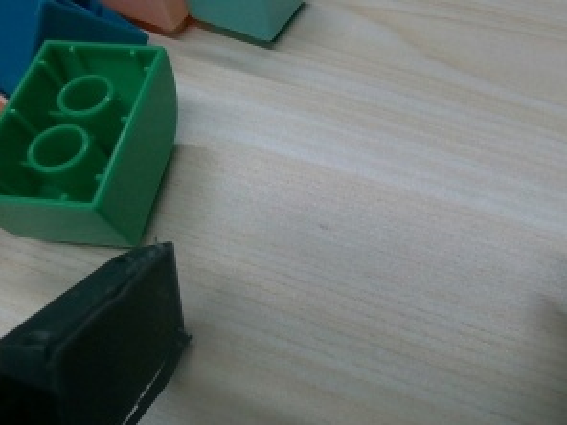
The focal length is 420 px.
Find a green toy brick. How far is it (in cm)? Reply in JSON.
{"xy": [62, 178], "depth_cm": 9.3}
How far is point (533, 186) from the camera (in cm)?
11.5
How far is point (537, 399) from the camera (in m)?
0.09
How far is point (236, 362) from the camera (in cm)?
9.4
